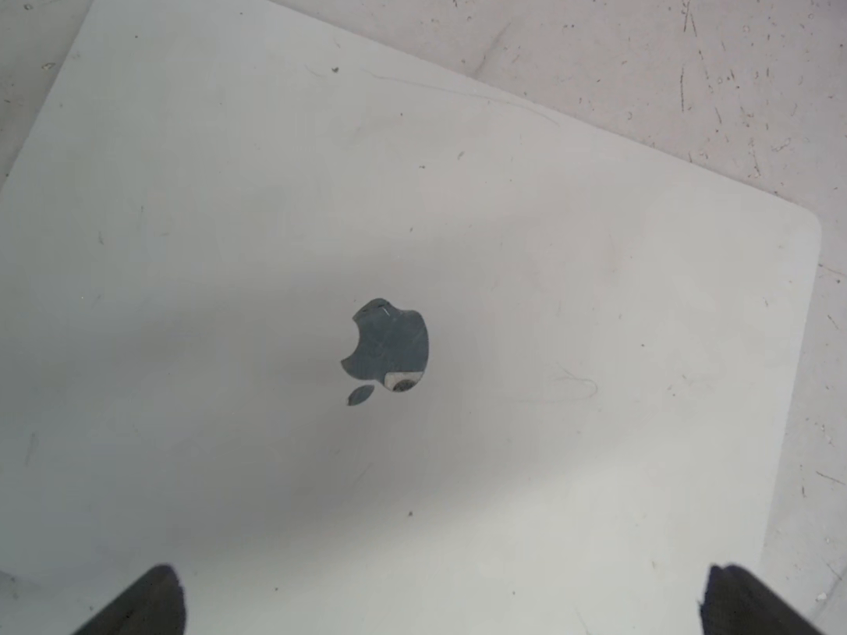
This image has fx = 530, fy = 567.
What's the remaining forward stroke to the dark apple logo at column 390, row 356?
About 4.0 in.
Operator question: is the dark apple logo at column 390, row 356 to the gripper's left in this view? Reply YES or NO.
YES.
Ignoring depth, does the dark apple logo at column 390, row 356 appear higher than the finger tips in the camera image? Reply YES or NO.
YES.
